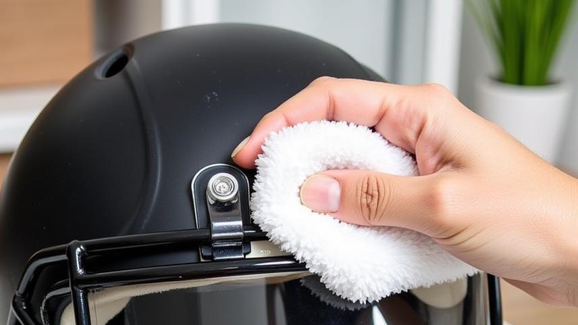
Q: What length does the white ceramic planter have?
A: 5 in
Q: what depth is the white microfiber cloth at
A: 26 in
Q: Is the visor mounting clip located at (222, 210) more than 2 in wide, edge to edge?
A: no
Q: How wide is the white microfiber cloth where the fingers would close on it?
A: 4 in
